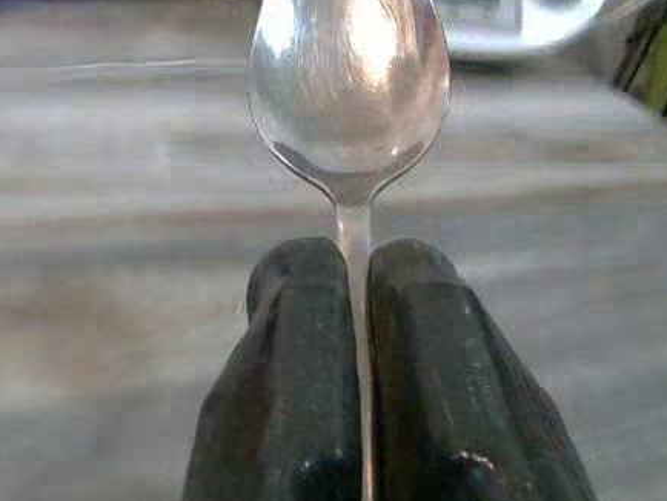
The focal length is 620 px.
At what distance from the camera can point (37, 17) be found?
0.43 metres

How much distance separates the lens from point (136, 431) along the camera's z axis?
154 mm

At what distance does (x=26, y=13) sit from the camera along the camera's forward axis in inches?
17.11

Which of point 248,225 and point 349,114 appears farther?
point 248,225

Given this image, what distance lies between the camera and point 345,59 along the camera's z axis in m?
0.12

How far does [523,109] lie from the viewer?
399 mm

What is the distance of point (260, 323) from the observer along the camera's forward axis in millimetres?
75

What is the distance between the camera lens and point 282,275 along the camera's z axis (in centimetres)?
8.4

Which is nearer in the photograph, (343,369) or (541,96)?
(343,369)

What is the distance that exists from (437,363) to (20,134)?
0.883 ft

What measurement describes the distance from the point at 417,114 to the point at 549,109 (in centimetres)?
31.6

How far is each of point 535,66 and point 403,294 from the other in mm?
457

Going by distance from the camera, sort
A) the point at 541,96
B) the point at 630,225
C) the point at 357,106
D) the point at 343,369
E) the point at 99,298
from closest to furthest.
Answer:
the point at 343,369 → the point at 357,106 → the point at 99,298 → the point at 630,225 → the point at 541,96

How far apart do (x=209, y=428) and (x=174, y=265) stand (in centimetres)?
15.6

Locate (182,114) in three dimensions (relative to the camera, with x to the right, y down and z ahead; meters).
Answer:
(-0.079, -0.071, 0.319)

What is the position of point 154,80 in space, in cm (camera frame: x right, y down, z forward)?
(-10.5, -10.0, 35.6)

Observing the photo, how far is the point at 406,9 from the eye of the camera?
12.4cm

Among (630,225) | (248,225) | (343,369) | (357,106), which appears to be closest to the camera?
(343,369)

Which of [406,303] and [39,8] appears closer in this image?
[406,303]

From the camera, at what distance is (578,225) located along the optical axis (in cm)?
27.8

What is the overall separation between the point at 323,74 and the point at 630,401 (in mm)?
137

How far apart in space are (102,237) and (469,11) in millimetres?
314

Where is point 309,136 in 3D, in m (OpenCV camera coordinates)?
(-0.005, -0.023, 0.122)
